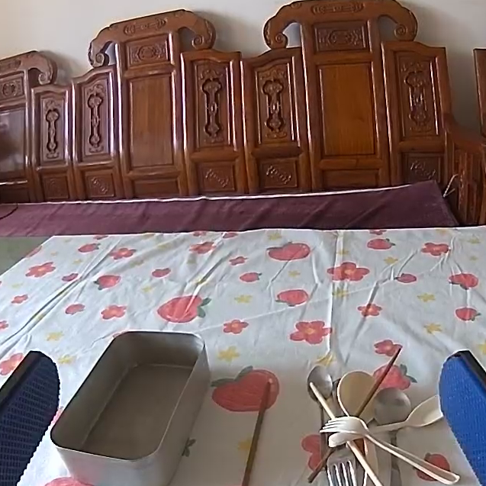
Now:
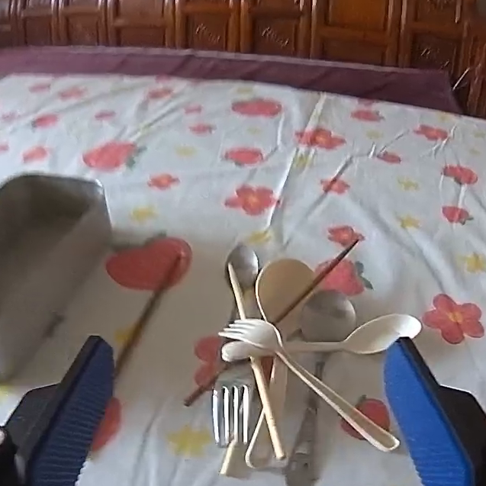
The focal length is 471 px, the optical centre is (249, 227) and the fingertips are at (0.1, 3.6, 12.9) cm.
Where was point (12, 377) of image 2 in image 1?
out of view
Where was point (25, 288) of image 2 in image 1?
[169, 422]
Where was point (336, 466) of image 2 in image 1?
out of view
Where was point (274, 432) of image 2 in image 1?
[379, 484]
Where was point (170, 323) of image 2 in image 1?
[277, 431]
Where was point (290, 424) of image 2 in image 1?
[385, 479]
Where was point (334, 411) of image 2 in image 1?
[411, 466]
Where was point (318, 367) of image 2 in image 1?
[392, 441]
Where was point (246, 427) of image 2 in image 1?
out of view
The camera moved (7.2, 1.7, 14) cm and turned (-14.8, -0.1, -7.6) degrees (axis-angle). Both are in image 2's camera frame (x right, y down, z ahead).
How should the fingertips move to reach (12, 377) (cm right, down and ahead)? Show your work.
Same point in image 1: out of view, so can't triangulate
Depth by eye: about 30.9 cm
Right of the camera: about -17.8 cm
Down from the camera: about 11.3 cm
Offset = (right, down, depth) - fingertips = (-17.8, 11.3, 30.9) - (0.1, 3.6, 12.9) = (-17.9, 7.7, 18.0) cm
Between the fingers? no
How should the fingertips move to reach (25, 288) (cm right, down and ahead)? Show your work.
Same point in image 1: (169, 422)
Lens distortion: too large to triangulate
Depth by eye: about 31.3 cm
Right of the camera: about -16.3 cm
Down from the camera: about 4.5 cm
Offset = (right, down, depth) - fingertips = (-16.3, 4.5, 31.3) - (0.1, 3.6, 12.9) = (-16.4, 0.9, 18.4) cm
Between the fingers? no
